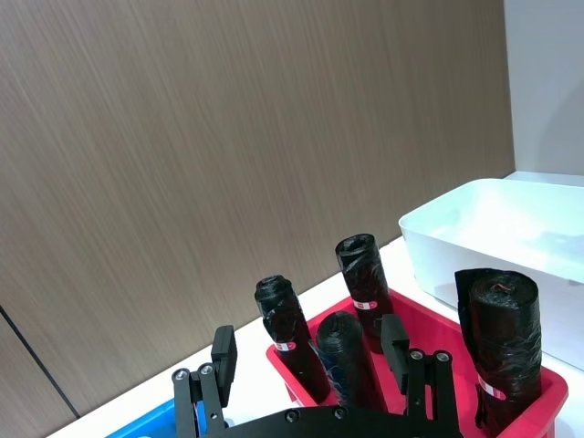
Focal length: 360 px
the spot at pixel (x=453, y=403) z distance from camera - 14 centimetres
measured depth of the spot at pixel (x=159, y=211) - 52 centimetres
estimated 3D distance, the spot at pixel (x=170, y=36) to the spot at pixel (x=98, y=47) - 9 centimetres
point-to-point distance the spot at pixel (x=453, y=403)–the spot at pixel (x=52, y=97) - 52 centimetres
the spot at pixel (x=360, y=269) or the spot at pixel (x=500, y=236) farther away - the spot at pixel (x=500, y=236)
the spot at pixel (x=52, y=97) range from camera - 44 centimetres
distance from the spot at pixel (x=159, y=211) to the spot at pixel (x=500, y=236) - 54 centimetres
